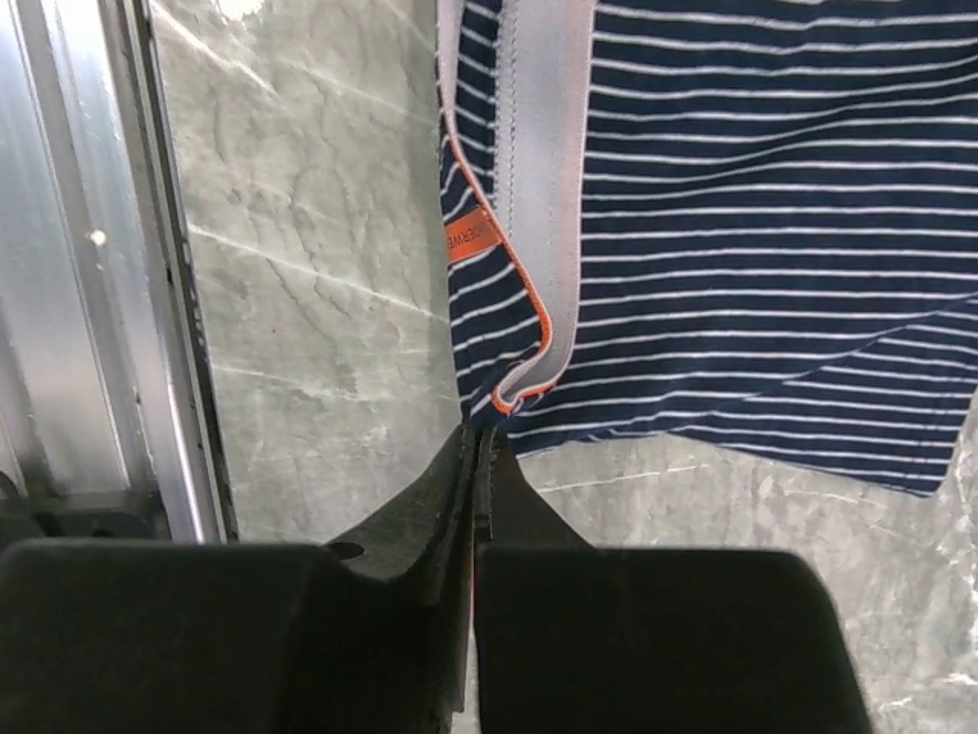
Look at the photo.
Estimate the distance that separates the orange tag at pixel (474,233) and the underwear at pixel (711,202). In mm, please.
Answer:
Measured point to point, the orange tag at pixel (474,233) and the underwear at pixel (711,202) are 77 millimetres apart.
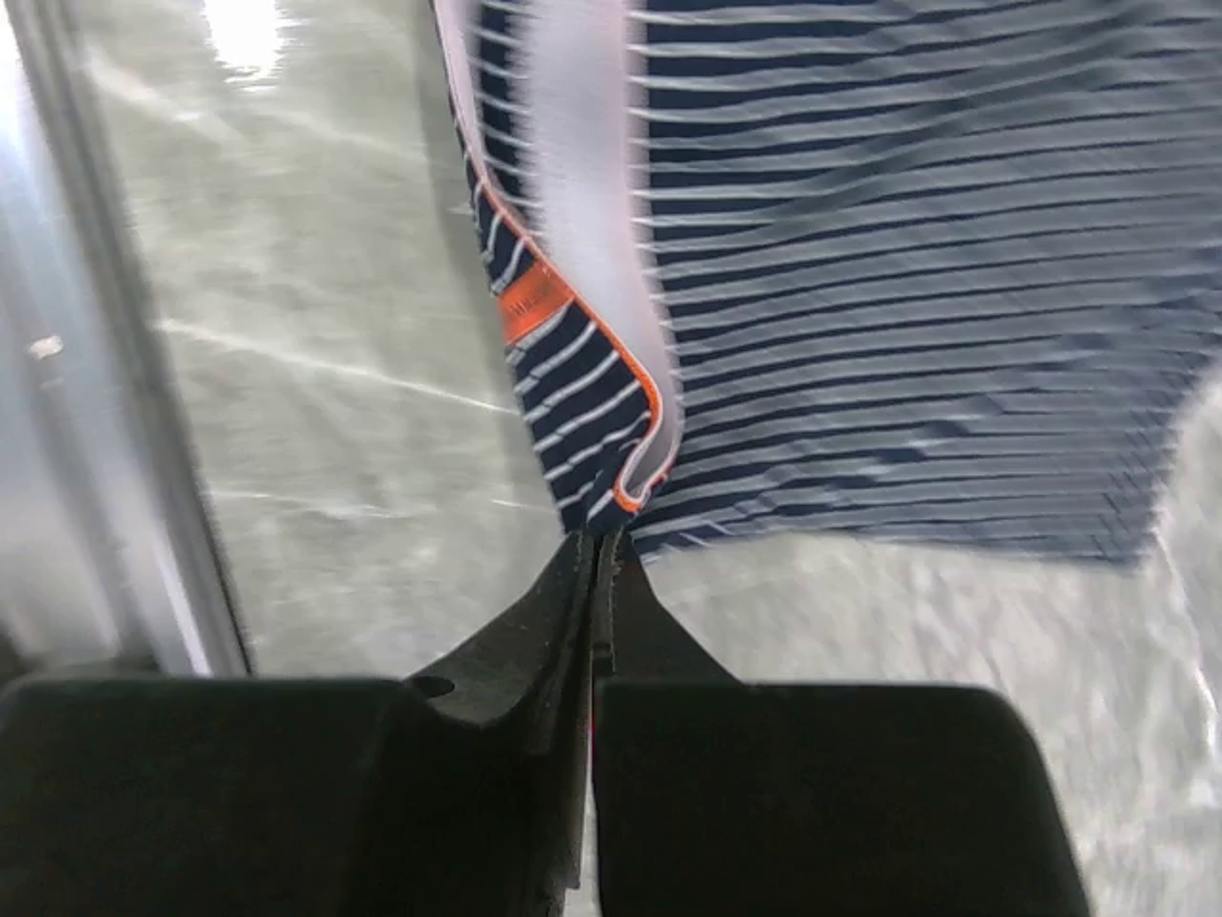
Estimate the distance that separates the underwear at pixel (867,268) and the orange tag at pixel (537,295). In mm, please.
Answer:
Measured point to point, the underwear at pixel (867,268) and the orange tag at pixel (537,295) are 86 millimetres apart.
